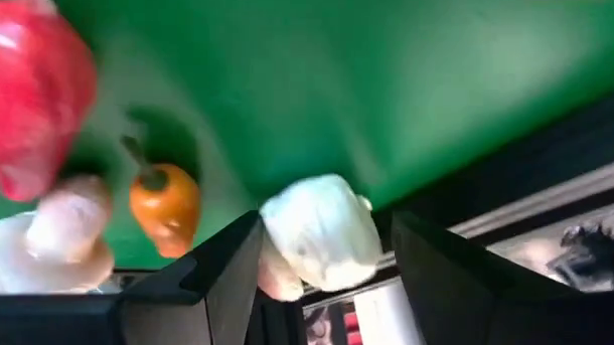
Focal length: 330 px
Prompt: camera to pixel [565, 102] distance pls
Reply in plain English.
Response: The distance between the lens and pixel [565, 102] is 8.2 cm.

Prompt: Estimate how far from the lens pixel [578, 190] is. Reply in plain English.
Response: In this image, the depth of pixel [578, 190] is roughly 9.5 cm.

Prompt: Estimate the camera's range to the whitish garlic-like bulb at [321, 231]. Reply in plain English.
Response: The distance from the camera to the whitish garlic-like bulb at [321, 231] is 9.3 cm.

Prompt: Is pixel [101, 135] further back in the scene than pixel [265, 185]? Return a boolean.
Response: False

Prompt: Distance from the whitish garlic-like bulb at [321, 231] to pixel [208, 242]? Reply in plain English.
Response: The distance separating pixel [208, 242] and the whitish garlic-like bulb at [321, 231] is roughly 3.1 cm.

